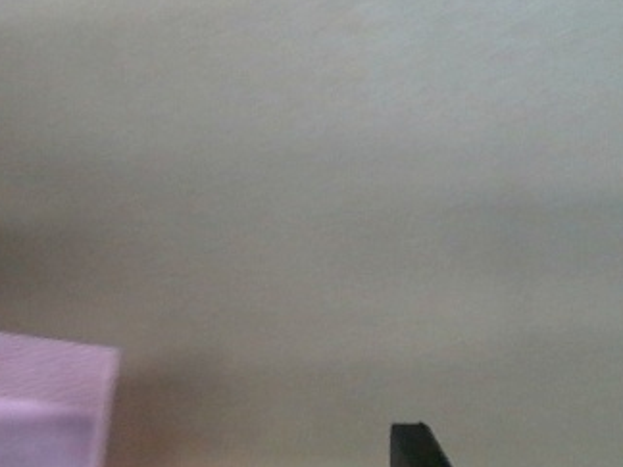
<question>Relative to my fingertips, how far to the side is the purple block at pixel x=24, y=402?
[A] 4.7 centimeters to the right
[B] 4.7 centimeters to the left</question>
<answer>[B]</answer>
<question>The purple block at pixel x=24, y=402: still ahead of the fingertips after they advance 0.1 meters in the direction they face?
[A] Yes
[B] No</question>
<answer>[B]</answer>
